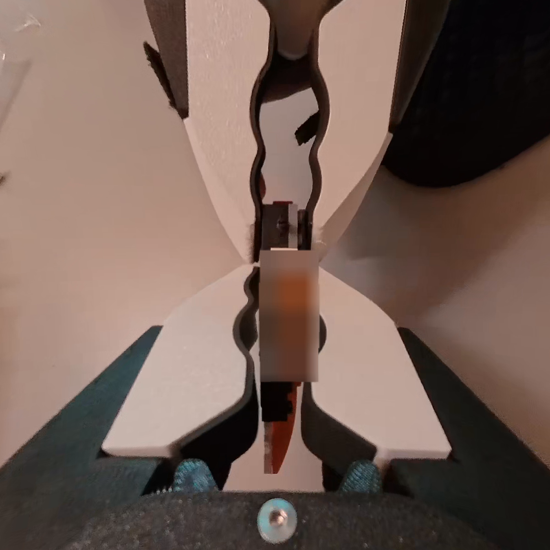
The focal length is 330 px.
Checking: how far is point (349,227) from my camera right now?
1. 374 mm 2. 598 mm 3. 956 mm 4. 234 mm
4. 234 mm
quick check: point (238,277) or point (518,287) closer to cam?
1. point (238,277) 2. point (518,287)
1. point (238,277)
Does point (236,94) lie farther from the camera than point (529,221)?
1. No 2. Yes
1. No
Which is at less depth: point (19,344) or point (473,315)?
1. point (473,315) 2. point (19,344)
1. point (473,315)
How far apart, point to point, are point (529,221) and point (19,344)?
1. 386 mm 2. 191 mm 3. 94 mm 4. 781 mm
1. 386 mm
